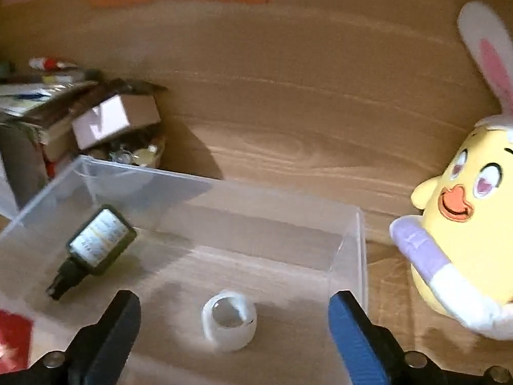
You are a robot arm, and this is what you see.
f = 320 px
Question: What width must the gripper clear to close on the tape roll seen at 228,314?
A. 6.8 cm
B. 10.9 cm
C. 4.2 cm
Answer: C.

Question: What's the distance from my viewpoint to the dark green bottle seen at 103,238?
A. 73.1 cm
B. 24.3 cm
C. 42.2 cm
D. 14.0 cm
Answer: B.

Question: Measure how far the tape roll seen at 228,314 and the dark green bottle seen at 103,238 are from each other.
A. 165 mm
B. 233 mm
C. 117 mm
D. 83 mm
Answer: C.

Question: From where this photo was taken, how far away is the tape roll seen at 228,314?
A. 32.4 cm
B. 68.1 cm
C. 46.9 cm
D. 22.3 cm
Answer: D.

